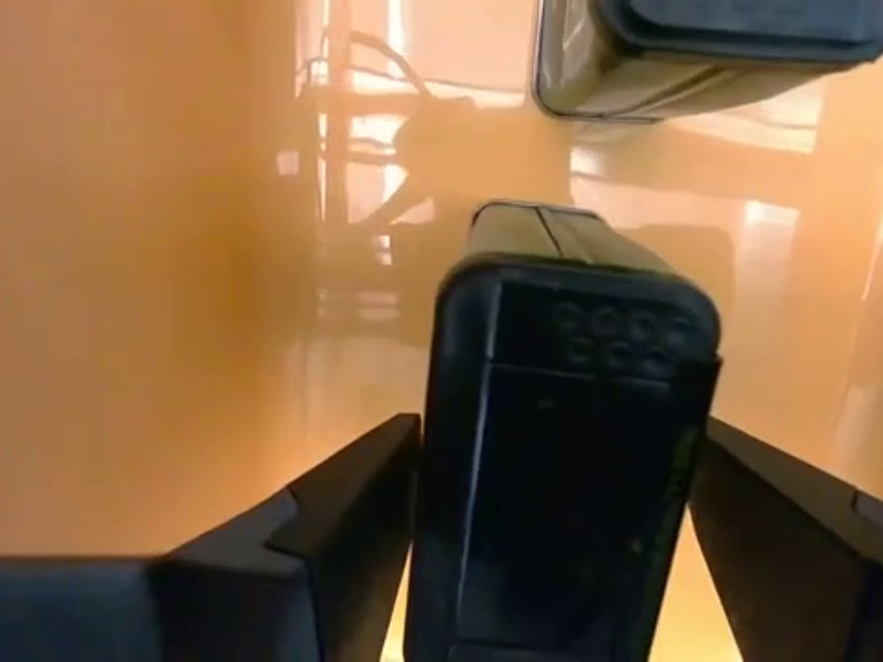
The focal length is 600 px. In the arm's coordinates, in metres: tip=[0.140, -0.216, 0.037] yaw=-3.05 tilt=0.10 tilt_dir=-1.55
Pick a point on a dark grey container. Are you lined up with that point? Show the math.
Dark grey container: at (561, 458)
Going straight down, the gripper lands at: (552, 434)
Offset right in the picture ≈ -0.002 m
Offset up in the picture ≈ 0.009 m (measured in the arm's xy plane; from this camera angle, the point appears below the landing spot)
Picture right, in the arm's axes = (cos(yaw), sin(yaw)) = (cos(-3.05), sin(-3.05)) = (-0.996, -0.091)
Picture up, in the arm's axes = (-sin(yaw), cos(yaw)) = (0.091, -0.996)
Move = offset right × picture right + offset up × picture up = -0.002 × (-0.996, -0.091) + 0.009 × (0.091, -0.996) = (0.003, -0.009) m
Target = tip + move = (0.140, -0.216) + (0.003, -0.009) = (0.143, -0.225) m
Length of the move = √(0.003² + (-0.009)²) = 0.009 m
Lined up (within 0.02 m)? 0.009 < 0.02, so yes
